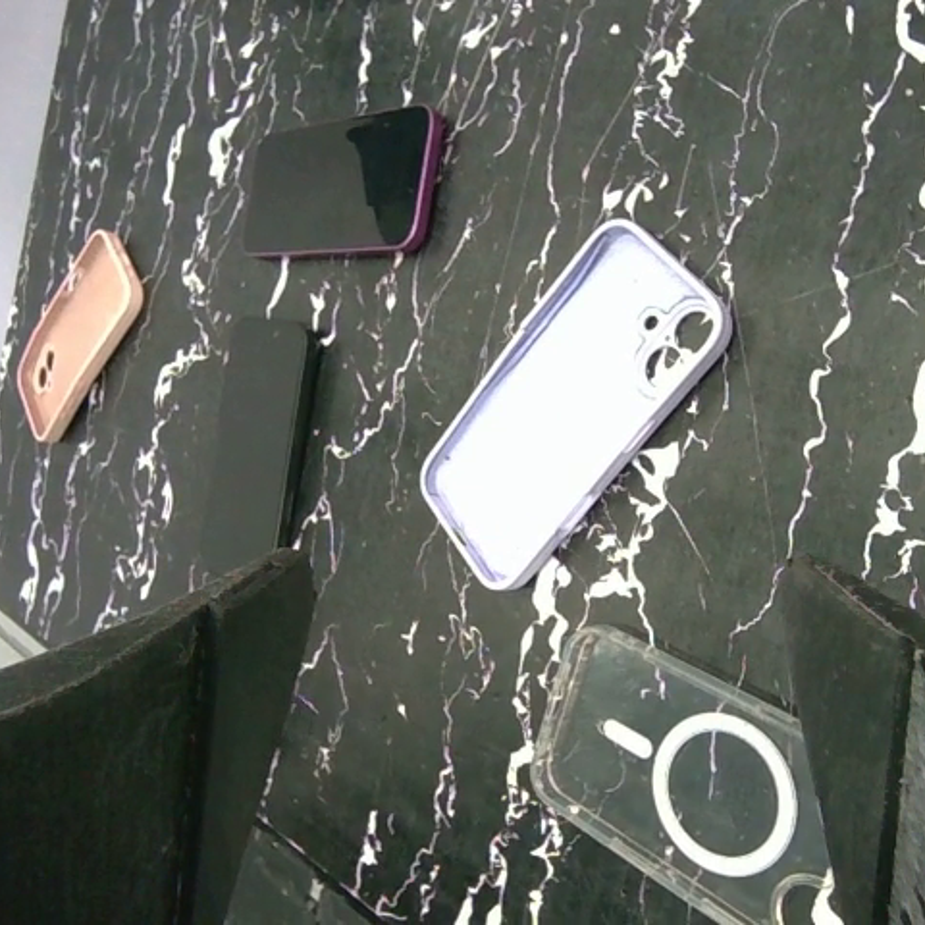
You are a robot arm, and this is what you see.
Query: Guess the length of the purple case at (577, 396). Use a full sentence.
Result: The real-world length of the purple case at (577, 396) comes to approximately 153 millimeters.
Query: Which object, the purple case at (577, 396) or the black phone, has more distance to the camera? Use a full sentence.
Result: Of the purple case at (577, 396) and the black phone, the one farther from the camera is the black phone.
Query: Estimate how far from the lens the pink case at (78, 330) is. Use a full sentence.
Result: Seen from the camera, the pink case at (78, 330) lies at a depth of 585 millimeters.
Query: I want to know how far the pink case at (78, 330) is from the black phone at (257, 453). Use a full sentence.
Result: The vector from the pink case at (78, 330) to the black phone has a length of 236 millimeters.
